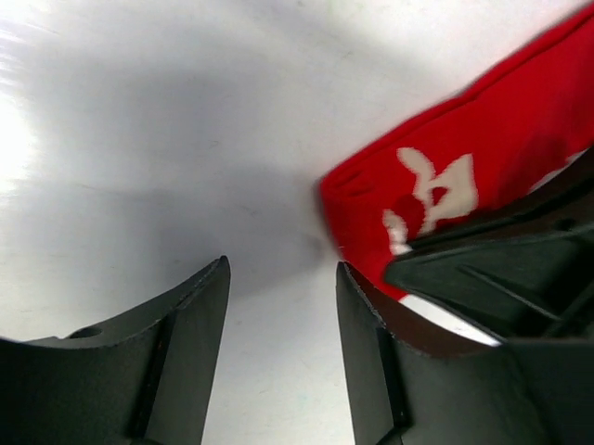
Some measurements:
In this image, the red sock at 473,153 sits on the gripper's right.
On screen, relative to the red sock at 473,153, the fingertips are lower.
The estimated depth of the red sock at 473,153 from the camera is 0.187 m.
